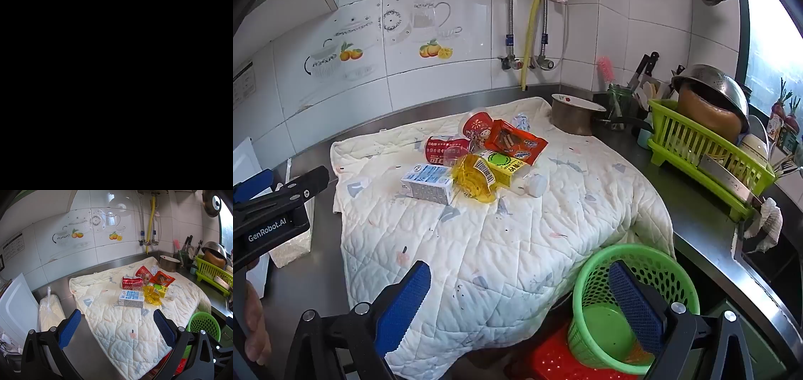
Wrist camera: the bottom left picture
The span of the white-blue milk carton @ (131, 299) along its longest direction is 106 millimetres.
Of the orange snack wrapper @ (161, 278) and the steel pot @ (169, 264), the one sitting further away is the steel pot.
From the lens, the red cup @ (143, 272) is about 469 millimetres away.
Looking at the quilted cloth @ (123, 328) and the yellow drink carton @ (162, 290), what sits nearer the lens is the quilted cloth.
